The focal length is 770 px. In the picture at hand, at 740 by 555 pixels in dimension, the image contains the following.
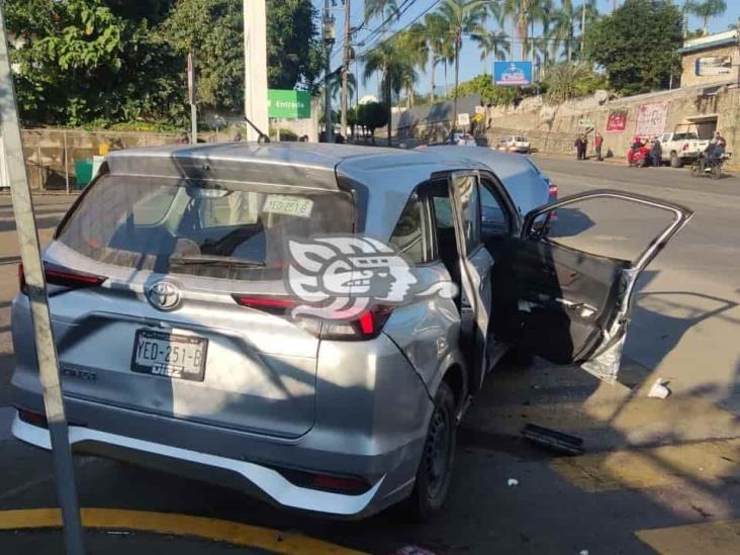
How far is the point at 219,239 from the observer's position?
3.42 metres

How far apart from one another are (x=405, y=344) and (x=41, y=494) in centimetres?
214

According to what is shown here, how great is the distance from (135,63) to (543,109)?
4446cm

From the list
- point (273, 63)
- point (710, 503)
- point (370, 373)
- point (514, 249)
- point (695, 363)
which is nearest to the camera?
point (370, 373)

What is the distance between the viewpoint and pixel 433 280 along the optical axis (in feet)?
12.4

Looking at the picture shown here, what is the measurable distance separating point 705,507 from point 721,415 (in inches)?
65.0

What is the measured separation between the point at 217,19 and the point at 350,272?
26.4 meters

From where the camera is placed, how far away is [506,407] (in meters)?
5.71

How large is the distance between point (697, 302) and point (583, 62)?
5618 cm

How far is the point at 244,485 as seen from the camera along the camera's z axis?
3174mm

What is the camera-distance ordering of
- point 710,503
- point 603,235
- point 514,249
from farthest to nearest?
point 603,235 > point 514,249 > point 710,503

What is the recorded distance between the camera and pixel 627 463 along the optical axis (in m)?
4.77

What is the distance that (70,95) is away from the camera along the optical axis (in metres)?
22.4

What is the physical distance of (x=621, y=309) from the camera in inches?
202

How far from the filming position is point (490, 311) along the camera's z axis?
5086mm

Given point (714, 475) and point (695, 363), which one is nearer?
point (714, 475)

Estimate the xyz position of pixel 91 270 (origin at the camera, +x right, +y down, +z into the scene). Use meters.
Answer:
(-1.23, -0.03, 3.42)

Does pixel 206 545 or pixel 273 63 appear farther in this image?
pixel 273 63

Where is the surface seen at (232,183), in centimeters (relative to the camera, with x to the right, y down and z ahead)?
(-61, -41, 340)

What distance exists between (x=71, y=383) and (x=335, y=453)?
1.28 metres

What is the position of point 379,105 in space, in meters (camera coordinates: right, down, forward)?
(0.89, -15.89, 71.50)

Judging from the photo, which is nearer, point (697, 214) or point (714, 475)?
point (714, 475)

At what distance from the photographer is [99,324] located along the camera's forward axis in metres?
3.36
